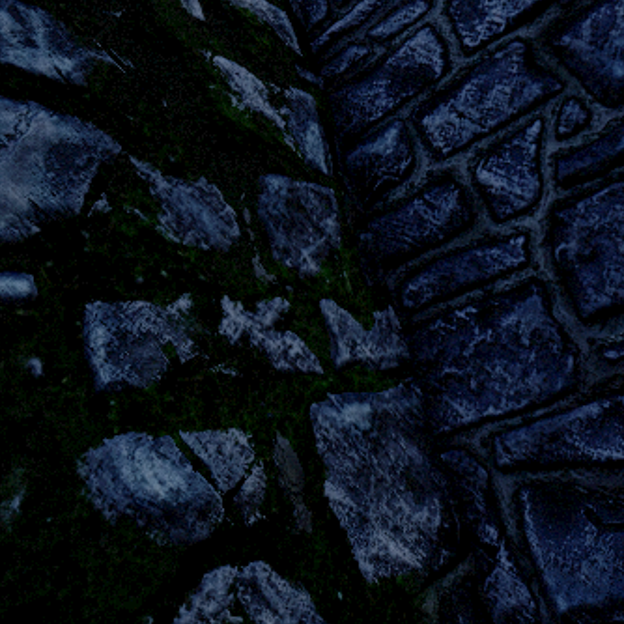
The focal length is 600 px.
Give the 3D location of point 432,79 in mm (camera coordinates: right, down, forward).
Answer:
(632, -1225, 2949)

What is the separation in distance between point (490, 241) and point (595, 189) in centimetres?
53

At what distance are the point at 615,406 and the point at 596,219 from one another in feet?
2.51

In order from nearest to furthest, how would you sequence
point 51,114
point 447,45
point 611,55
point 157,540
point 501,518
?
point 157,540 < point 51,114 < point 611,55 < point 501,518 < point 447,45

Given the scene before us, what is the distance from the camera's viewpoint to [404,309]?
3039 millimetres

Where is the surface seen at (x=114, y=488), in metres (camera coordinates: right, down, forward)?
(-0.50, 0.44, 1.71)

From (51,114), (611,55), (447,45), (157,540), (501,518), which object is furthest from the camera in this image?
(447,45)

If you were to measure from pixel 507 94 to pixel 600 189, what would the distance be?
66 cm

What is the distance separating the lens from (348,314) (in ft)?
9.05

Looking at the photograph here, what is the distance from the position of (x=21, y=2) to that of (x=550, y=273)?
2.29 metres

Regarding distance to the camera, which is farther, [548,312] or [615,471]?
[548,312]

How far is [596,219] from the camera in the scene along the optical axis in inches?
94.6

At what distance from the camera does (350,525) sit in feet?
7.51

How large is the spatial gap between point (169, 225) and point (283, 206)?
0.67 meters

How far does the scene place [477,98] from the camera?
278 centimetres

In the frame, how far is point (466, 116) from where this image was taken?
2817mm

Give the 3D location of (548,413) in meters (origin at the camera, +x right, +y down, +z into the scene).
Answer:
(1.01, 0.42, 2.55)

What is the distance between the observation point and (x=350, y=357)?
8.70 feet

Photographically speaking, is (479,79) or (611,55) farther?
(479,79)

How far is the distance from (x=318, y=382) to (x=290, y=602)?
0.76 metres

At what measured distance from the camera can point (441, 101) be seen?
9.55 ft

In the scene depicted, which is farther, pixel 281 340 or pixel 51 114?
pixel 281 340

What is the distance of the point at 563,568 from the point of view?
2.51 metres
